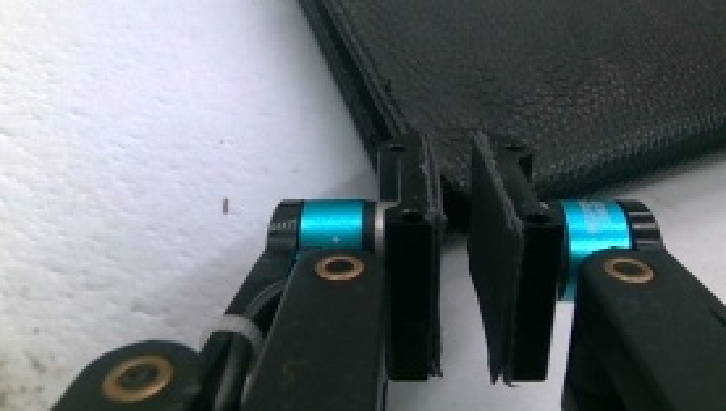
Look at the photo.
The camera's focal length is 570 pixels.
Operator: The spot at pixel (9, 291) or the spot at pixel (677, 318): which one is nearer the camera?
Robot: spot at pixel (677, 318)
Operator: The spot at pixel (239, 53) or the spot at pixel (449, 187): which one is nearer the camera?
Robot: spot at pixel (449, 187)
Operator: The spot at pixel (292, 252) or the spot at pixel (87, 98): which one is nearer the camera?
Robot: spot at pixel (292, 252)
